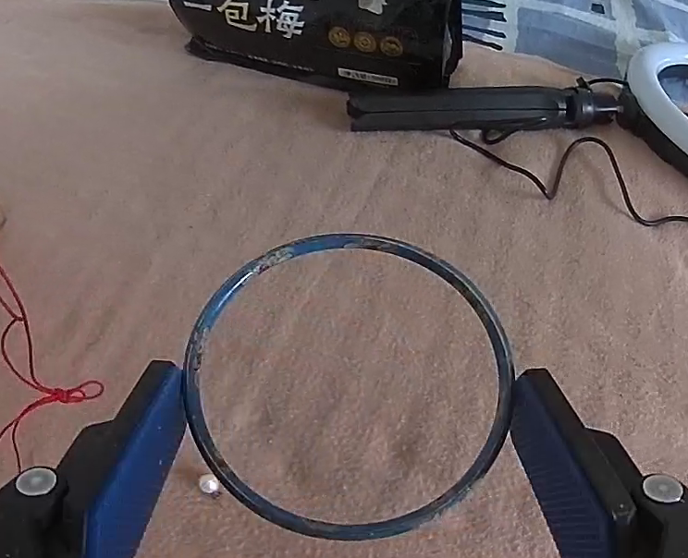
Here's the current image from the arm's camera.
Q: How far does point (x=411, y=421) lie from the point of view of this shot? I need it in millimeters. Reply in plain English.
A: The distance between the lens and point (x=411, y=421) is 262 mm.
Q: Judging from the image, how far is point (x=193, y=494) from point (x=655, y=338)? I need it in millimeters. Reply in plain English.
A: The direct distance between point (x=193, y=494) and point (x=655, y=338) works out to 255 mm.
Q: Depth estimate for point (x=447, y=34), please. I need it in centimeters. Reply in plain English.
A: The range from the camera to point (x=447, y=34) is 35 cm.
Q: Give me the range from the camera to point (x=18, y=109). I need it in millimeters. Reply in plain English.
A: Point (x=18, y=109) is at a depth of 408 mm.
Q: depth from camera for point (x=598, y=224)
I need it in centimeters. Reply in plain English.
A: From the viewpoint of this photo, point (x=598, y=224) is 34 cm away.
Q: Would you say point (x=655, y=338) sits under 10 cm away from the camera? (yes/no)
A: No
